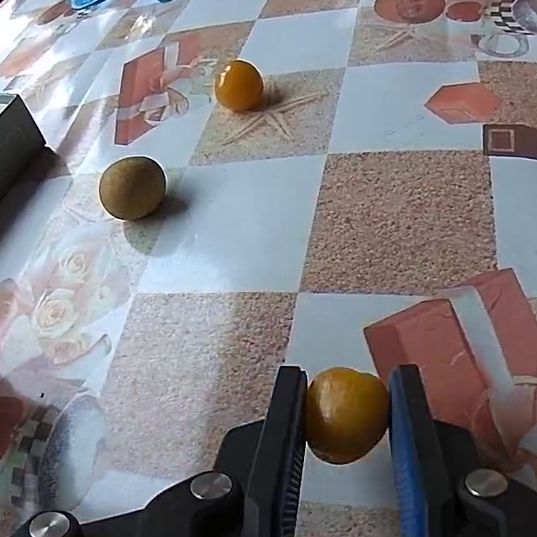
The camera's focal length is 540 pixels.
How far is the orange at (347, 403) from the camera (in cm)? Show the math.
Physical size ≈ 2.1 cm
Endpoints: (347, 367), (347, 462)
Size in the image = 462 - 367 = 95 px
Depth = focal length * physical size / size in the image = 540 * 2.1 / 95 = 11.9 cm
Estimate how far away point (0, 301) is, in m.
0.196
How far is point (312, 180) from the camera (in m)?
0.205
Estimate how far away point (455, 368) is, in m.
0.149
